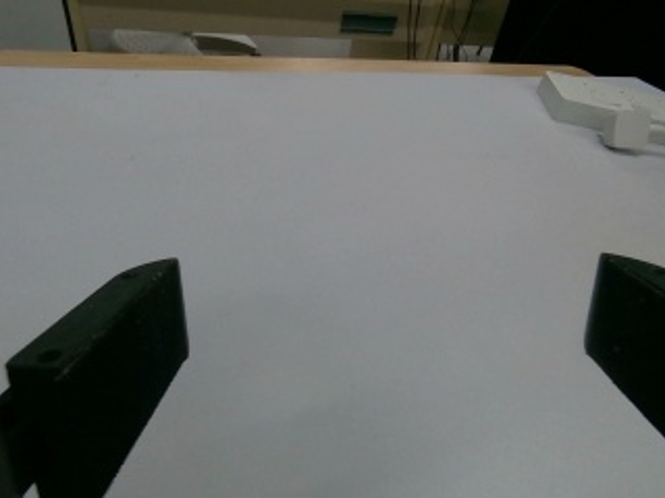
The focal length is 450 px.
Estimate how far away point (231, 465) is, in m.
0.16
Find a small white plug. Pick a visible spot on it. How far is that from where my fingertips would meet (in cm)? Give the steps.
Where the fingertips would meet: pixel (377, 279), depth ≈ 11.4 cm
Small white plug: pixel (624, 129), depth ≈ 42.5 cm
Ahead = object depth − fingertip depth = 42.5 − 11.4 = 31.1 cm
Right of the fingertips ≈ 26.1 cm
Down from the fingertips ≈ -12.1 cm
Straight-line distance = √(ahead² + right² + down²) = √(31.1² + 26.1² + (-12.1)²) = 42.4 cm
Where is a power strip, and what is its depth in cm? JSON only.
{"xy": [584, 100], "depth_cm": 46.2}
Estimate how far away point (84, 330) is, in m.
0.07
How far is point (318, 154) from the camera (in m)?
0.33
